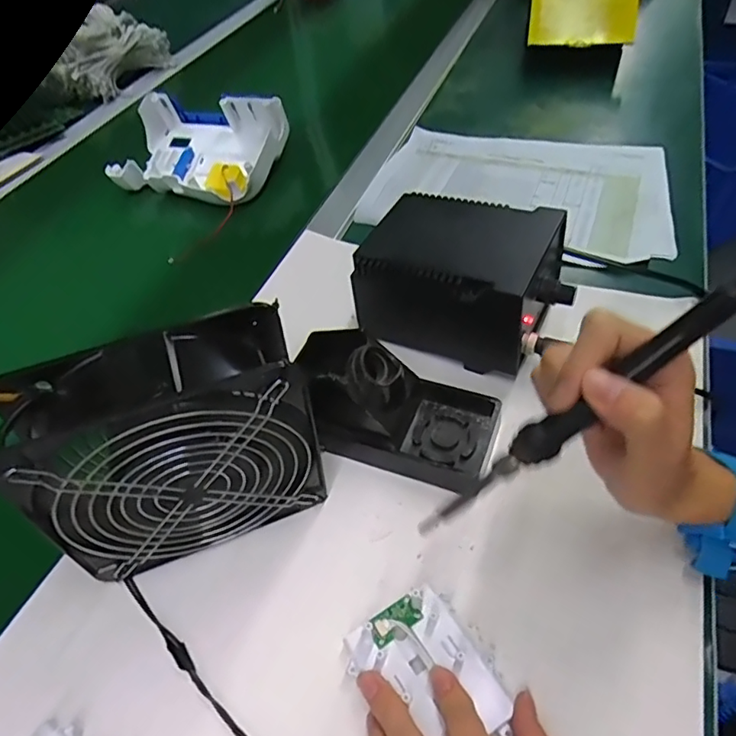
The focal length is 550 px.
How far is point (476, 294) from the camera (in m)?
0.421
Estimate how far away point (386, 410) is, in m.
0.359
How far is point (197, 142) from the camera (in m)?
0.636
